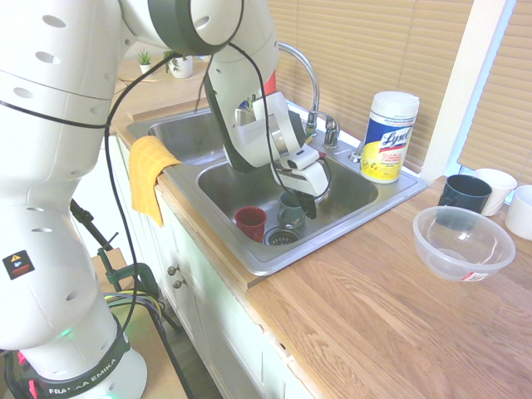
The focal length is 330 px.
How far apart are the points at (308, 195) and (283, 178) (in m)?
0.084
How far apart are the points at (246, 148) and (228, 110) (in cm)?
11.2
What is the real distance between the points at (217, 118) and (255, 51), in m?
0.158
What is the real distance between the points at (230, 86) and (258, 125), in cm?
16.3
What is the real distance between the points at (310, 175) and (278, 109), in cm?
16.9
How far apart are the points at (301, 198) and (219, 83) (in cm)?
42.9
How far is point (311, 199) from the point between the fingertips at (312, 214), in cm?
5.8
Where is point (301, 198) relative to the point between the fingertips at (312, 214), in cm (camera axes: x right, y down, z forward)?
-3.3, -4.6, -2.8
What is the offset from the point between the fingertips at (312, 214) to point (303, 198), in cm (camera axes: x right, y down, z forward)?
-2.8, -4.6, -4.0
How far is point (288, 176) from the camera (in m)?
0.858
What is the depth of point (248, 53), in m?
0.479
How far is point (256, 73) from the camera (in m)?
0.515
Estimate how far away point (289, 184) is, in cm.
87.2
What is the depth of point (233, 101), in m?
0.568
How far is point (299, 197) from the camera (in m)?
0.883
